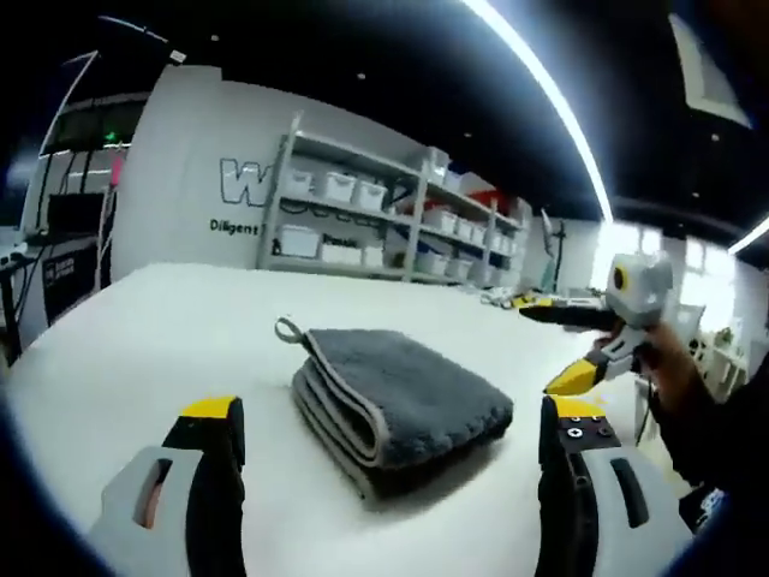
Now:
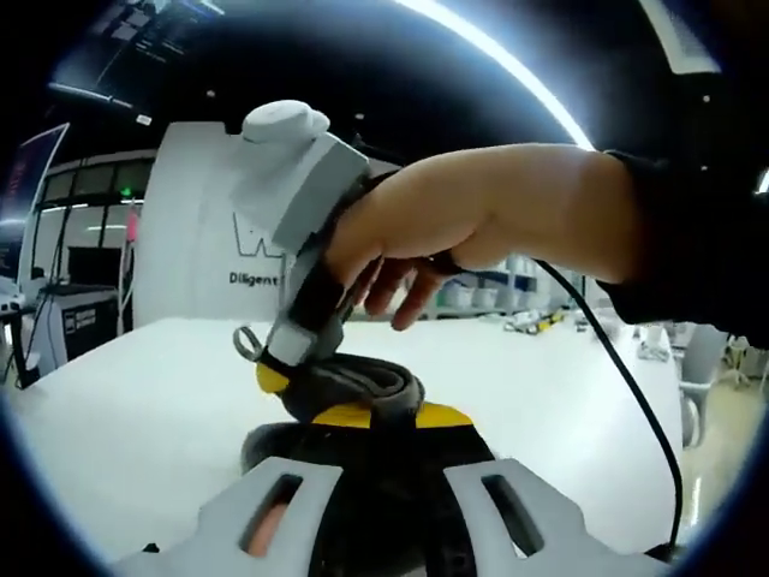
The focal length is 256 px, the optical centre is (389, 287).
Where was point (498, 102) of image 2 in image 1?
[503, 86]
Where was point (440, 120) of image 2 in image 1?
[442, 92]
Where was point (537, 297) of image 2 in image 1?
[509, 275]
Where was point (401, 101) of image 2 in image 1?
[407, 68]
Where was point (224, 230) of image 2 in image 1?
[209, 176]
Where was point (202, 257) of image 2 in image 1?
[184, 203]
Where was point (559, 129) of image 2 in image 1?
[559, 123]
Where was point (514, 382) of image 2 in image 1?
[495, 347]
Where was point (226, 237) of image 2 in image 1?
[211, 183]
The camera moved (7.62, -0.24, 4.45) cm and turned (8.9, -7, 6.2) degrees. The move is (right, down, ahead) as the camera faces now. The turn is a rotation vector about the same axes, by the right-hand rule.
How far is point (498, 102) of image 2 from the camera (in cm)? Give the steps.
Match in image 1: (503, 86)
Lens distortion: too large to triangulate
Depth by eye ≈ 200.6 cm
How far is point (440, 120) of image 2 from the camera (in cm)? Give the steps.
Match in image 1: (442, 92)
Lens distortion: too large to triangulate
Depth by eye ≈ 236.2 cm
